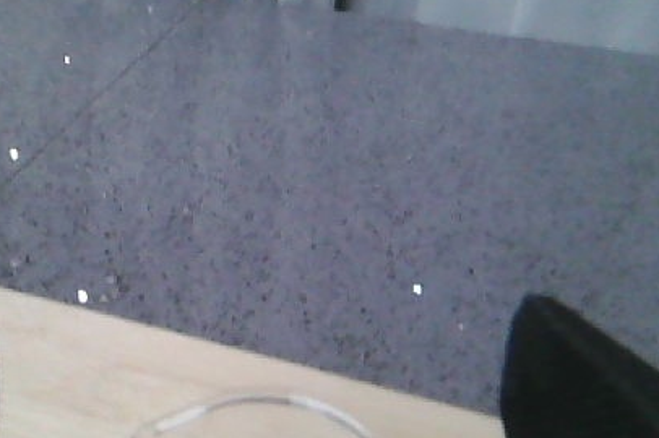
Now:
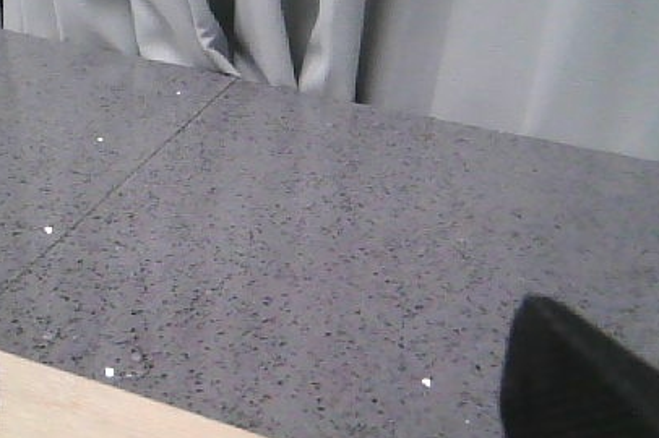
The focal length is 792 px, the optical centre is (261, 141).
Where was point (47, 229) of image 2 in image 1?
[13, 153]
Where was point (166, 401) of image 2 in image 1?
[143, 322]
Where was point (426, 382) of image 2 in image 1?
[416, 288]
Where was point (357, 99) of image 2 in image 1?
[338, 6]
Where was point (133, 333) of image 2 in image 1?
[107, 255]
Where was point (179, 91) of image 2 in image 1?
[150, 7]
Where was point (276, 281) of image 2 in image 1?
[258, 195]
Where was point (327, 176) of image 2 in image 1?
[308, 86]
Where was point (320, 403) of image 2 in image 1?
[306, 315]
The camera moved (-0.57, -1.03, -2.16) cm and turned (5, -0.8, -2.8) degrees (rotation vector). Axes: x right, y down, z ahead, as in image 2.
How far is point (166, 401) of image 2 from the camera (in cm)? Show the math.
Match in image 1: (143, 322)
Lens distortion: small
With the camera's turn undone = (143, 322) rotated by (-5, 0.8, 2.8) degrees = (141, 390)
Parallax in x = 141 - 166 = -25 px
Pixels from centre = 141 - 261 = -120 px
Depth = (focal length * move right - pixels from centre * move ahead) / parallax = (792 * (-0.57) - (-120) * (-2.16)) / (-25) = (-451.44 - 259.2) / (-25) = -710.64 / (-25) = 28.4 cm
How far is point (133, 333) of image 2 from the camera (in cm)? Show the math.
Match in image 1: (107, 255)
Lens distortion: small
With the camera's turn undone = (107, 255) rotated by (-5, 0.8, 2.8) degrees = (109, 319)
Parallax in x = 109 - 133 = -24 px
Pixels from centre = 109 - 261 = -152 px
Depth = (focal length * move right - pixels from centre * move ahead) / parallax = (792 * (-0.57) - (-152) * (-2.16)) / (-24) = (-451.44 - 328.32) / (-24) = -779.76 / (-24) = 32.5 cm
